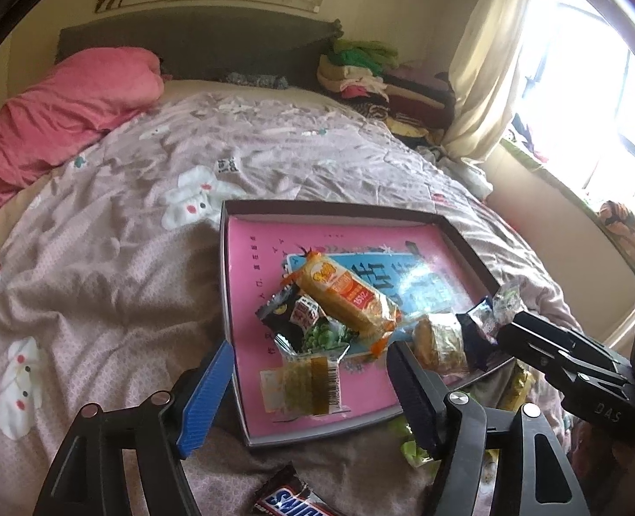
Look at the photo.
[INFO] pixel <351, 447> vs pixel <391, 139> farther: pixel <391, 139>
[INFO] measured depth of pixel <312, 63>: 157.8 centimeters
[INFO] camera range to pixel <159, 328>: 16.6 centimeters
